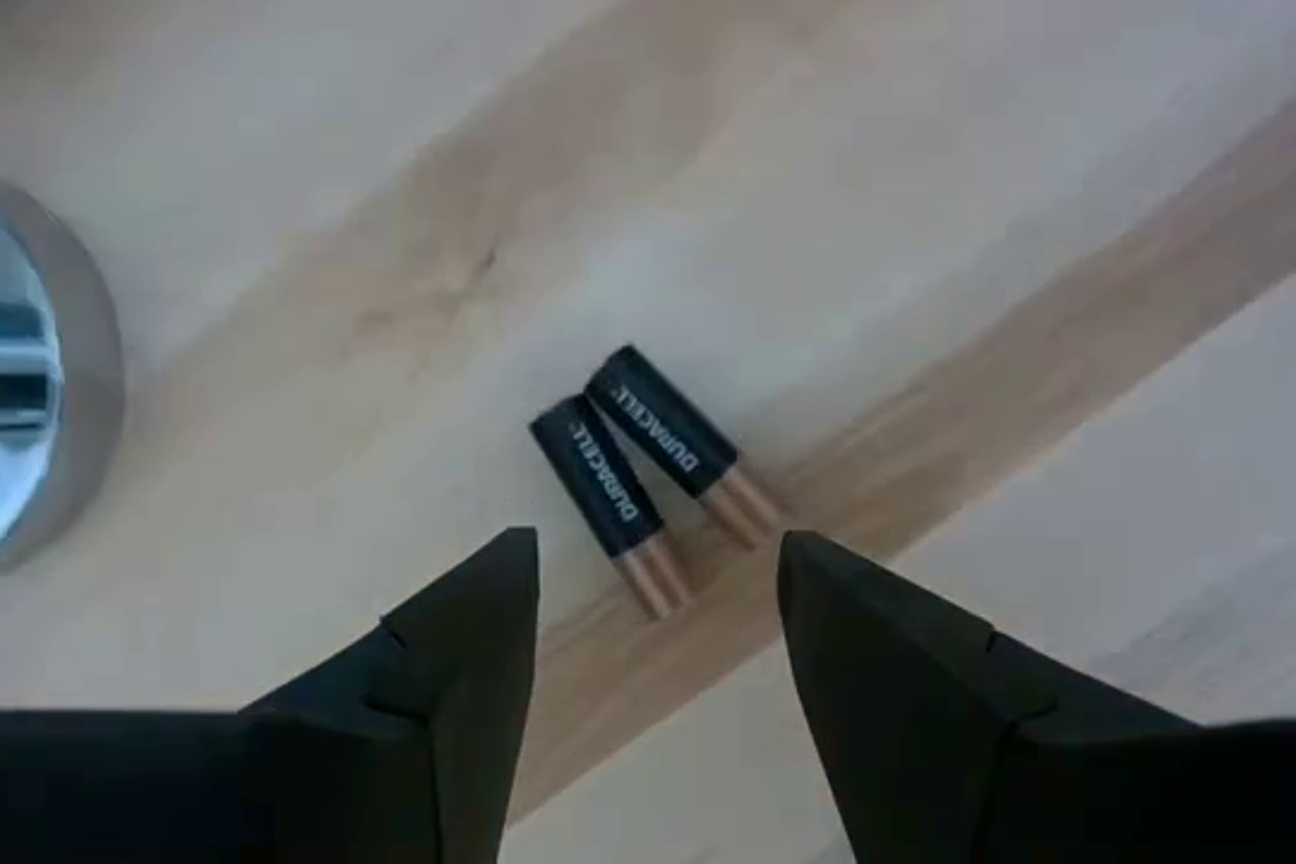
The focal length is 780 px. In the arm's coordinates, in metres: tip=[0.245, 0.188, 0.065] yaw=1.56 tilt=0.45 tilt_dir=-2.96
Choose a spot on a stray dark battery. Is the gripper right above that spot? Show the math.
Stray dark battery: at (591, 466)
Spot straight below the gripper: (663, 556)
Offset right in the image ≈ -0.014 m
Offset up in the image ≈ 0.018 m
Image right, in the arm's axes = (cos(yaw), sin(yaw)) = (cos(1.56), sin(1.56)) = (0.011, 1.000)
Image up, in the arm's axes = (-sin(yaw), cos(yaw)) = (-1.000, 0.011)
Move = offset right × image right + offset up × image up = -0.014 × (0.011, 1.000) + 0.018 × (-1.000, 0.011) = (-0.018, -0.014) m
Goal = tip + move = (0.245, 0.188) + (-0.018, -0.014) = (0.227, 0.174) m
Length of the move = √((-0.018)² + (-0.014)²) = 0.023 m
Lined up (within 0.02 m)? 0.023 ≥ 0.02, so no
